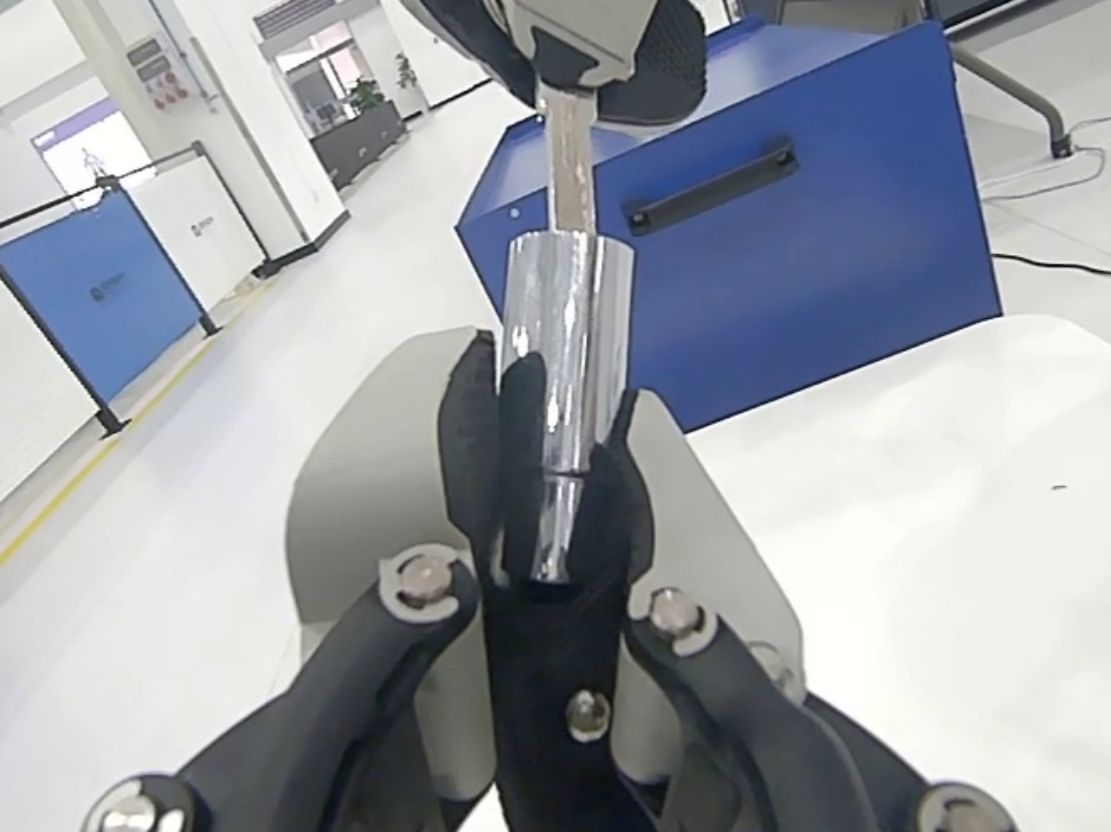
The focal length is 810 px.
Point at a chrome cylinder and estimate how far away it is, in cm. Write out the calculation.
Position in the image: (568, 284)
Edge pixels: (552, 582), (570, 231)
Size in pixels = √((570 − 552)² + (582 − 231)²) = 351 px
True size ≈ 5.0 cm
Distance from the camera = focal length × true size / size in pixels = 810 × 5.0 / 351 = 11.5 cm
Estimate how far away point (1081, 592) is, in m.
0.377
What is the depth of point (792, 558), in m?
0.485
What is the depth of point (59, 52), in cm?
564.7
